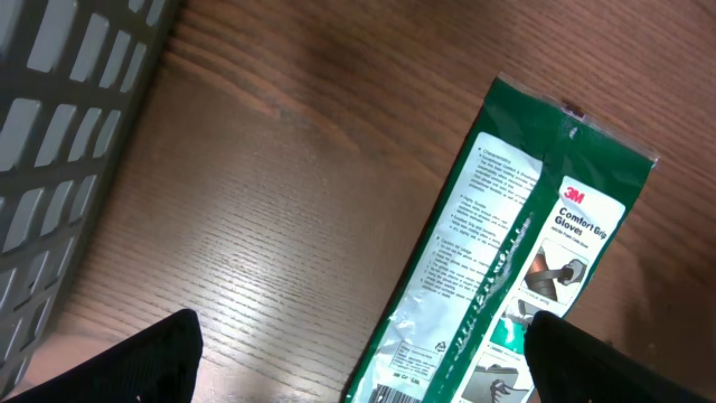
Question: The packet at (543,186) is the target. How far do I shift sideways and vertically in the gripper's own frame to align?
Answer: 12.8 centimetres right / 3.0 centimetres down

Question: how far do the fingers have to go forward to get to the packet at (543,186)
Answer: 16.3 centimetres

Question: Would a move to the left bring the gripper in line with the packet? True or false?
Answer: false

